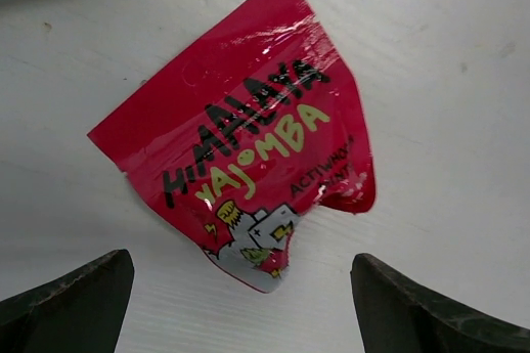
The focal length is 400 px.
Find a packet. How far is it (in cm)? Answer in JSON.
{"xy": [245, 135], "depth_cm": 14.4}
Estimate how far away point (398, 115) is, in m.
0.16
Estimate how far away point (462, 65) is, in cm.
15.9
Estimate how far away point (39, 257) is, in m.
0.16
